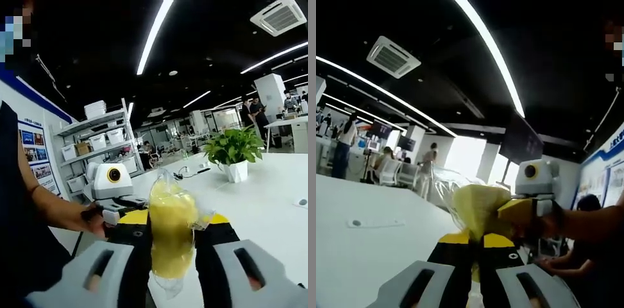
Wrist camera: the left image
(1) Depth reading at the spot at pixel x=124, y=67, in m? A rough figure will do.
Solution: 2.5 m
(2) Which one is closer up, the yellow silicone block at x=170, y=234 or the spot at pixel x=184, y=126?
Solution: the yellow silicone block at x=170, y=234
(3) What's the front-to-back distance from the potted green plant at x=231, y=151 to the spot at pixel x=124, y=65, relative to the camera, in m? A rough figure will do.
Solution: 1.9 m
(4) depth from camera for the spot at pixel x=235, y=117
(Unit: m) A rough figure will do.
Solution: 4.8 m
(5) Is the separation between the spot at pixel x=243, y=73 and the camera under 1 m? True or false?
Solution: false
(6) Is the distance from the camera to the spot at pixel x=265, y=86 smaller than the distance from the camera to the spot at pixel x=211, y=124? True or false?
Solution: true
